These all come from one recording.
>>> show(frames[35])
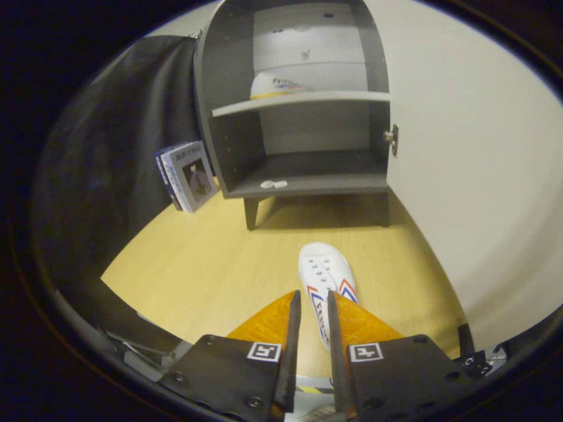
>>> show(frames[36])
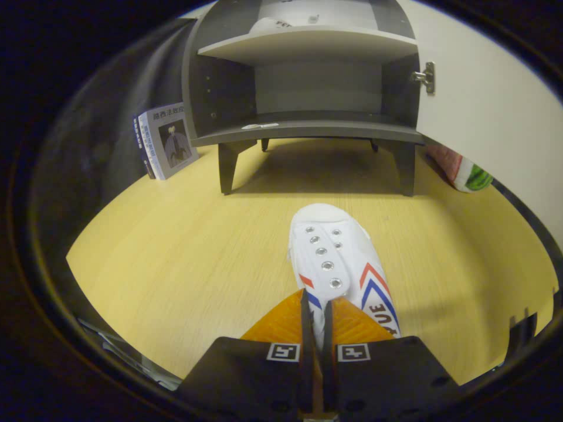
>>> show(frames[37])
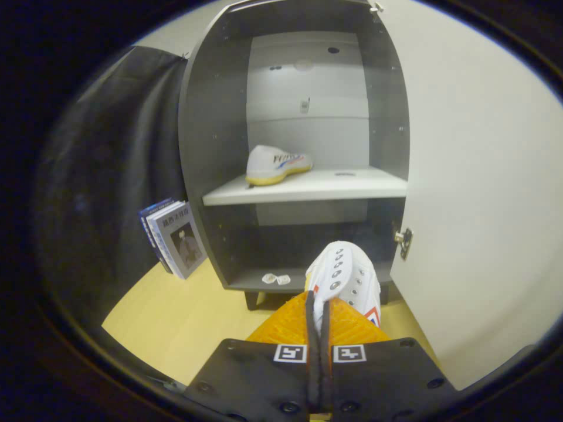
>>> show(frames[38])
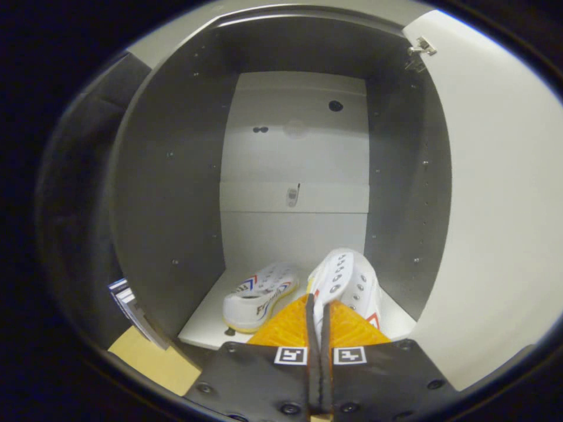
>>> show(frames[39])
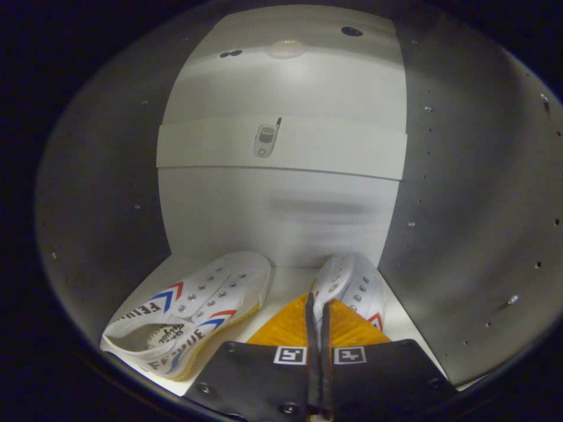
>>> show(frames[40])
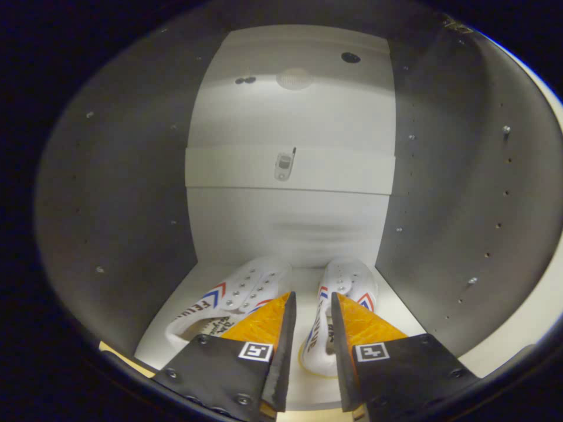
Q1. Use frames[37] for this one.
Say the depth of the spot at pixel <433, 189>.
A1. Around 190 mm.

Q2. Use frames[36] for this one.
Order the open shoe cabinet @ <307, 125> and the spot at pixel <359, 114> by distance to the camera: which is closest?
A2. It's the open shoe cabinet @ <307, 125>.

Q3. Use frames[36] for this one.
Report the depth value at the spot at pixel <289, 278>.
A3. 200 mm or so.

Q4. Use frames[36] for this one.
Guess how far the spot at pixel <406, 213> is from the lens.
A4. Its depth is about 255 mm.

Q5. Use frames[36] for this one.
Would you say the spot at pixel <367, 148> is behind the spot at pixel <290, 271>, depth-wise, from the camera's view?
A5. yes

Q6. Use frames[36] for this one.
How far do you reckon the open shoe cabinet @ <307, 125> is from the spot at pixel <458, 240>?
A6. ~294 mm

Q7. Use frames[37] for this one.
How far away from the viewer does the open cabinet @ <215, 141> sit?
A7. Looks like 331 mm.

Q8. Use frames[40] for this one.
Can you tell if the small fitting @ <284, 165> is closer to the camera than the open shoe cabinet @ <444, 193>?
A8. no

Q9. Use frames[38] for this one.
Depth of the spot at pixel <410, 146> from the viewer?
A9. The depth is 233 mm.

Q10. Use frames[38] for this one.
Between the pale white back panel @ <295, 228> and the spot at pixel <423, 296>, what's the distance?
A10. 303 mm or so.

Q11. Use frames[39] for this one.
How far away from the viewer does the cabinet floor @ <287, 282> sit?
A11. About 230 mm.

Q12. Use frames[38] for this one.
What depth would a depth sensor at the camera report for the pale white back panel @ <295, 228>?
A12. The depth is 427 mm.

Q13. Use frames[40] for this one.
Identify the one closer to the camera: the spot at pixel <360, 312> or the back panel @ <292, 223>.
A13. Should be the spot at pixel <360, 312>.

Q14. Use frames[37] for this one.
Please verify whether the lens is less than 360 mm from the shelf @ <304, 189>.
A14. yes

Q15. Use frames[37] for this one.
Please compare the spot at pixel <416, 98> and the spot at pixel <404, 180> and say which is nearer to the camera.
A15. the spot at pixel <416, 98>

